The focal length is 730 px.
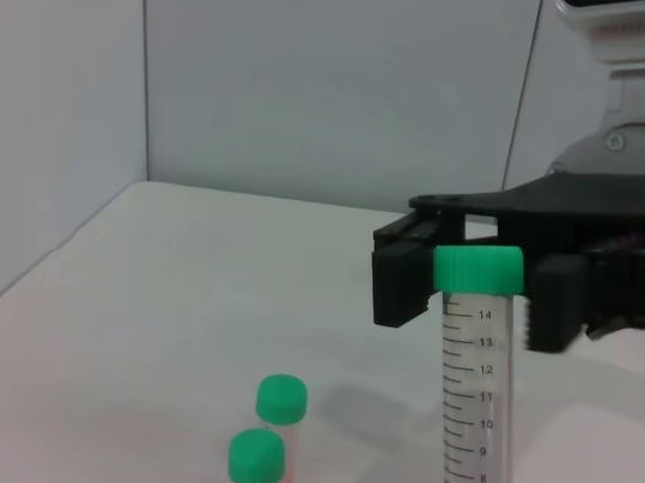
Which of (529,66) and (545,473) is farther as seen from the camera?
(529,66)

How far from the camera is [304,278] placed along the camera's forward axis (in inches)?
24.47

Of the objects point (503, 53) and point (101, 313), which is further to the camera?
point (503, 53)

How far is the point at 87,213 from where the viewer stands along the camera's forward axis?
67.7 centimetres

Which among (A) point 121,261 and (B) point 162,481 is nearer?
(B) point 162,481

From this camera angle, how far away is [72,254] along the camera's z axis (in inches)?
24.35

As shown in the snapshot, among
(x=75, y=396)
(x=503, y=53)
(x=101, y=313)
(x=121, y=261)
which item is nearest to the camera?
(x=75, y=396)

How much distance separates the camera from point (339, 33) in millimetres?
711

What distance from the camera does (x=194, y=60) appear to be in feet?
2.42

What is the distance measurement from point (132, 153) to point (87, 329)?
0.28 m

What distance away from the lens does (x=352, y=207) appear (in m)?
0.79

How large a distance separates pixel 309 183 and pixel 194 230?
0.15 m

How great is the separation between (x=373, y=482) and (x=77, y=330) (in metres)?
0.24

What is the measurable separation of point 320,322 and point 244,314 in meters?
0.06

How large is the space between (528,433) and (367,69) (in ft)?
1.29

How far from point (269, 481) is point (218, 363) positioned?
0.25m

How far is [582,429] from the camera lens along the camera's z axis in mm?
482

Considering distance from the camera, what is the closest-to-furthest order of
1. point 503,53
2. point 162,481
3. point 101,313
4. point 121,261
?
1. point 162,481
2. point 101,313
3. point 121,261
4. point 503,53

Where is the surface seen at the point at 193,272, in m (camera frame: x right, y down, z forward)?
(-0.108, 0.026, 0.612)

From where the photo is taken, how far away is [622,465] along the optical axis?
45.5cm

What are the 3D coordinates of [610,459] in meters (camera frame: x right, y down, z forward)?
(0.175, 0.133, 0.460)

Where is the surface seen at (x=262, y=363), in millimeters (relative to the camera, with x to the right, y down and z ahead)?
(-42, 85, 509)

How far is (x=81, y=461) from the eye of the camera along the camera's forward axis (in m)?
0.41
